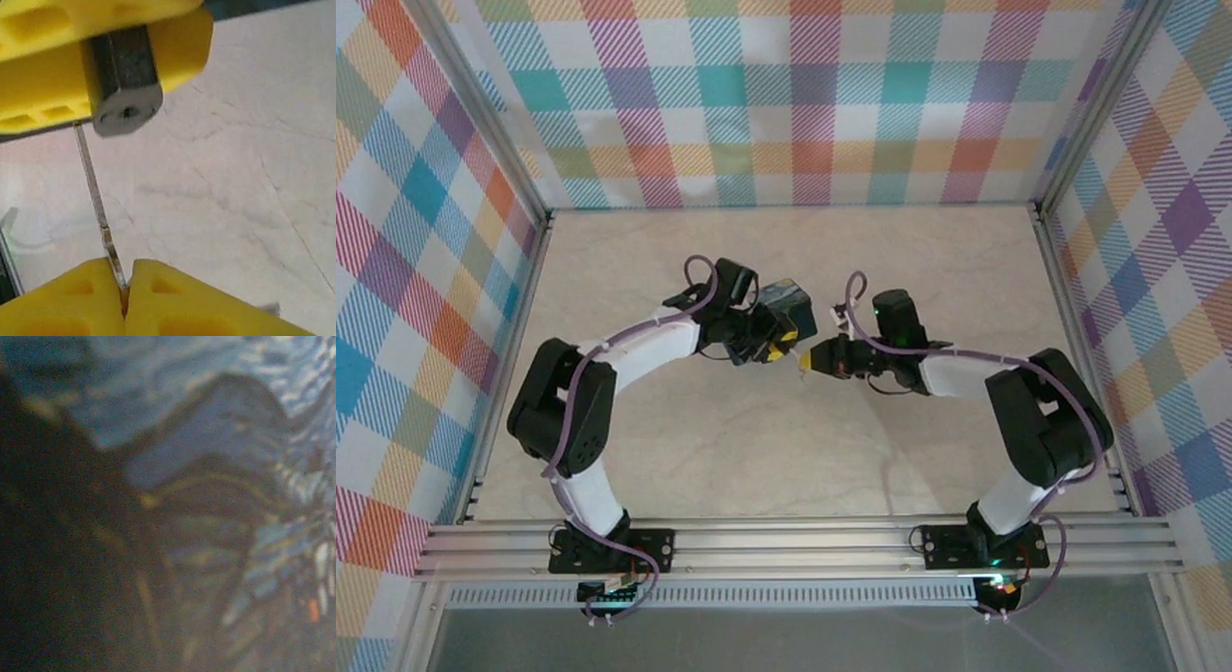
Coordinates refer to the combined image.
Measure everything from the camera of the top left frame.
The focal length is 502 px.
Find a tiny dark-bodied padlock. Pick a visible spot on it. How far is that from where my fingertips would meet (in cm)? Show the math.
Where the fingertips would meet: at (124, 289), depth ≈ 9.3 cm
Tiny dark-bodied padlock: at (126, 79), depth ≈ 8.9 cm
Ahead = object depth - fingertip depth = 8.9 - 9.3 = -0.4 cm
Right of the fingertips ≈ 0.0 cm
Down from the fingertips ≈ -3.9 cm
Distance = sqrt(ahead^2 + right^2 + down^2) = sqrt((-0.4)^2 + 0.0^2 + (-3.9)^2) = 3.9 cm
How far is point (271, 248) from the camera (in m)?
0.194
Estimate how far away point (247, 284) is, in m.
0.203
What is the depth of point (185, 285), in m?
0.079
